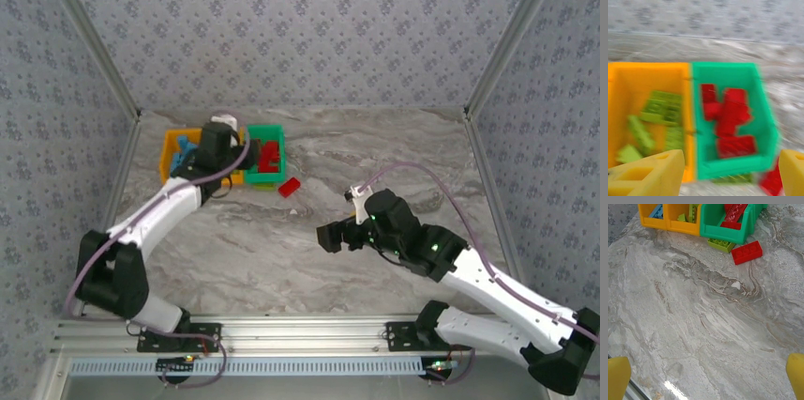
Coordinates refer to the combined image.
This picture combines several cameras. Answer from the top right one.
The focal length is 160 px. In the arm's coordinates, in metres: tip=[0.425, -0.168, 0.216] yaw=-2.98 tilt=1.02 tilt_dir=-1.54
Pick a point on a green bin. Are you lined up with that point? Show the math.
Green bin: pixel (731, 167)
Spot straight below the gripper: (707, 183)
Gap right in the image ~ 0.031 m
Gap up in the image ~ 0.019 m
Image right, in the arm's axes = (cos(yaw), sin(yaw)) = (cos(-2.98), sin(-2.98)) = (-0.987, -0.161)
Image up, in the arm's axes = (-sin(yaw), cos(yaw)) = (0.161, -0.987)
Move = gap right * image right + gap up * image up = 0.031 * (-0.987, -0.161) + 0.019 * (0.161, -0.987) = (-0.028, -0.024) m
Goal = tip + move = (0.425, -0.168) + (-0.028, -0.024) = (0.397, -0.192) m
Length of the move = sqrt((-0.028)**2 + (-0.024)**2) = 0.037 m
Lined up (within 0.02 m)? 0.037 >= 0.02, so no
